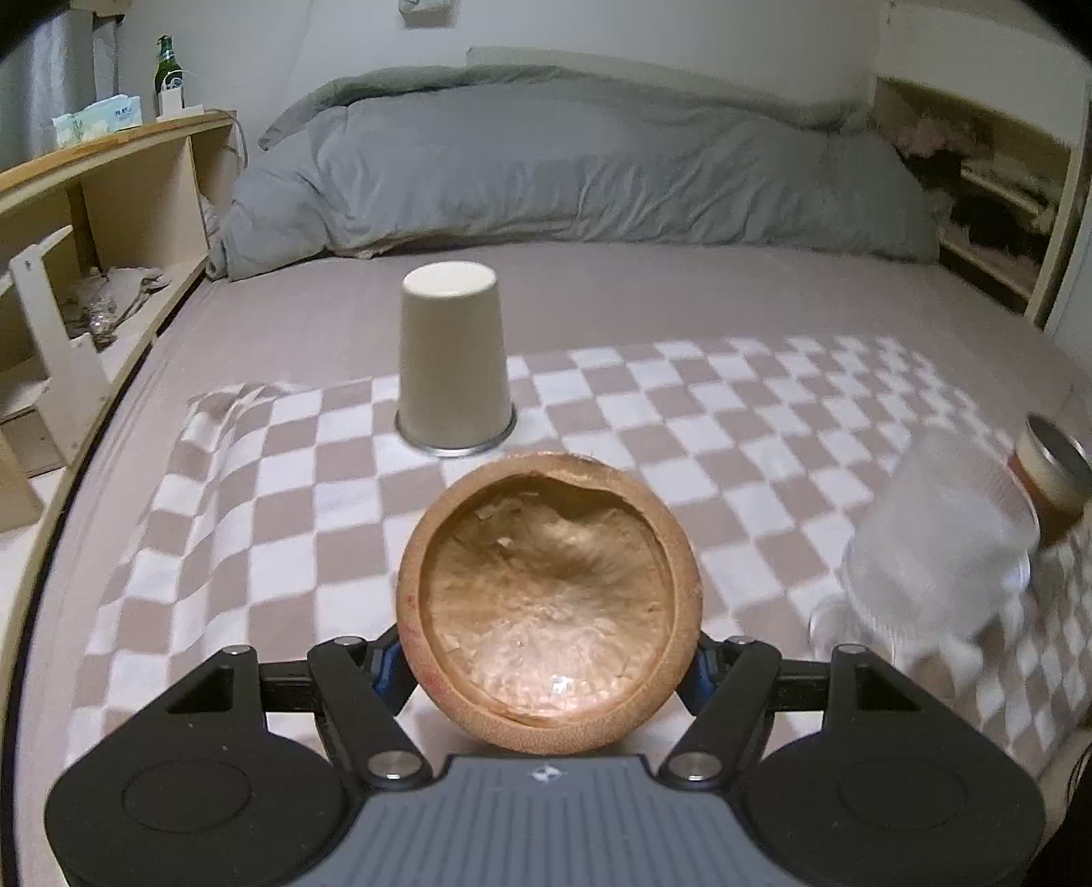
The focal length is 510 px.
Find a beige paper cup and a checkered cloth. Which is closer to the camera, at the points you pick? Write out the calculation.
Beige paper cup: pixel (454, 362), depth ≈ 28.9 cm
Checkered cloth: pixel (683, 424), depth ≈ 35.6 cm
Comparison: 28.9 < 35.6
Closer: beige paper cup
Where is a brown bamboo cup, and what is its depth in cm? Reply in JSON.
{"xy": [550, 604], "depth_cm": 11.8}
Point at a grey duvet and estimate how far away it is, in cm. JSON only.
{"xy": [581, 164], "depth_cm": 81.9}
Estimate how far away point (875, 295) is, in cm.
85.7
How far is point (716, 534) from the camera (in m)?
0.283
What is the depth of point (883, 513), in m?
0.176
